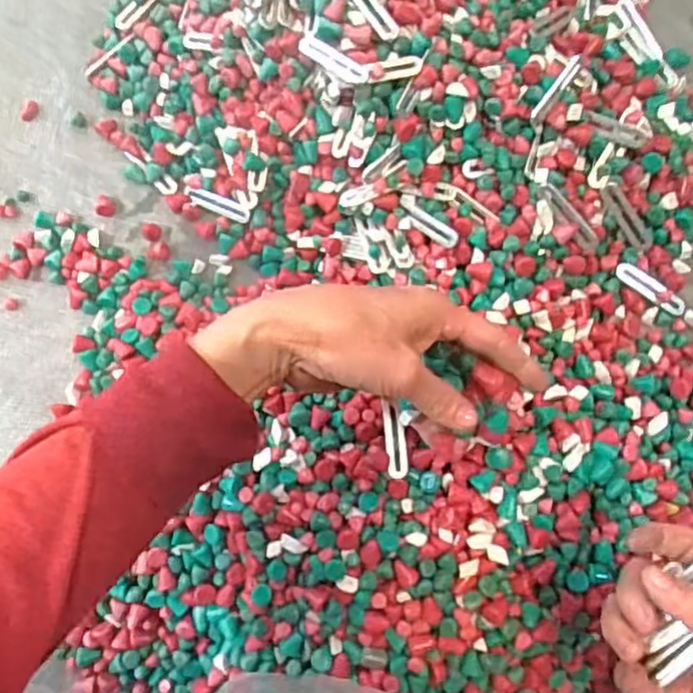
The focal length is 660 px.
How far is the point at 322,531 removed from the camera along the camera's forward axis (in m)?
0.432

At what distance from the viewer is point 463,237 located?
0.466 metres

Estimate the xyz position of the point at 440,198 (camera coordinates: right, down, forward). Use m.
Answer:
(0.066, -0.104, 0.465)

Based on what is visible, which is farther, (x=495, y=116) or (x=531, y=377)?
(x=495, y=116)

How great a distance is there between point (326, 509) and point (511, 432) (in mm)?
133

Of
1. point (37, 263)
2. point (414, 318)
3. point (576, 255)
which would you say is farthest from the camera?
point (37, 263)

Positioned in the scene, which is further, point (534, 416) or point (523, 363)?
point (534, 416)

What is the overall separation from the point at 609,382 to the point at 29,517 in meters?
0.373

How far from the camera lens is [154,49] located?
51.3 centimetres

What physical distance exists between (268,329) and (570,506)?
256mm

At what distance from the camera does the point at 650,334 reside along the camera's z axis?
0.473 meters

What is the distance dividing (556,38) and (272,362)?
1.112 ft

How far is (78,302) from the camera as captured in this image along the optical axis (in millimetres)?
510

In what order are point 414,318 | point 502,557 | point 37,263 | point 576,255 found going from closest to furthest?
point 414,318, point 502,557, point 576,255, point 37,263

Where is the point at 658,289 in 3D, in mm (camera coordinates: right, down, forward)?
(220, -40, 468)

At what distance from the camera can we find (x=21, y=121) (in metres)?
0.534

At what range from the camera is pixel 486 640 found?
42.2 cm

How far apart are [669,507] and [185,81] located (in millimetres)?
463

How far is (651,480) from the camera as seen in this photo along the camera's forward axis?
1.461ft

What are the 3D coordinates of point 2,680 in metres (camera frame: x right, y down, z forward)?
(-0.132, 0.128, 0.254)

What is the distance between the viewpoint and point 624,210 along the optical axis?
46.7cm

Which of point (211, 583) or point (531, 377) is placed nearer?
point (531, 377)

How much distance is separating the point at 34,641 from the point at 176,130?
0.381 meters
